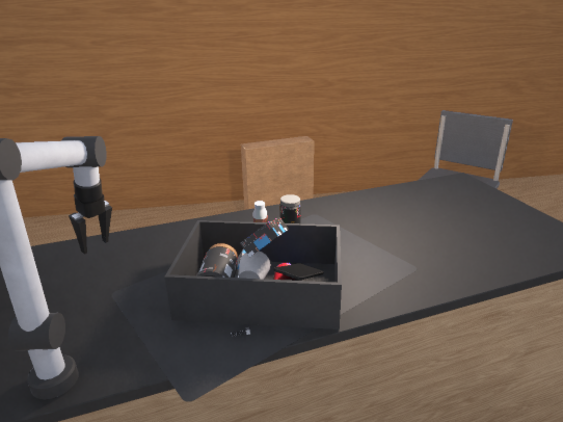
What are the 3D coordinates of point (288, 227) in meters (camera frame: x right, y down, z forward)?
(0.019, 0.043, 1.147)

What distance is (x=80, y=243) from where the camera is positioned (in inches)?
39.98

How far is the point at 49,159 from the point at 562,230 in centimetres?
139.8

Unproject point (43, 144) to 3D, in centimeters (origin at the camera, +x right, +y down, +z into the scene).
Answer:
(-41.1, -11.4, 75.6)

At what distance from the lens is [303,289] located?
36.30 inches

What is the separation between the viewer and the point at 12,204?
2.239ft

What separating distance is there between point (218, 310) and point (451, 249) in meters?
0.690

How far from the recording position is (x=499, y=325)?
2228 millimetres

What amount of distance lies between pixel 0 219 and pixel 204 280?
1.308 ft

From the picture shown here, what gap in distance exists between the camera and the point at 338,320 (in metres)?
0.950

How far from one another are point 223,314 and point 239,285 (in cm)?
9.1

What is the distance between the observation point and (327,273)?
1.145 meters

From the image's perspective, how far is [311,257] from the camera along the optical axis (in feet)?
3.876

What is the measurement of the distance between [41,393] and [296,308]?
50.7cm

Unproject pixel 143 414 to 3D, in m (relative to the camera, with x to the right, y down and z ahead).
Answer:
(-0.564, 0.836, 1.805)

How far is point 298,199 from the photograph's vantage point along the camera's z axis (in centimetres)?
127.7

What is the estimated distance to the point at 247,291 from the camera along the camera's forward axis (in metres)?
0.940
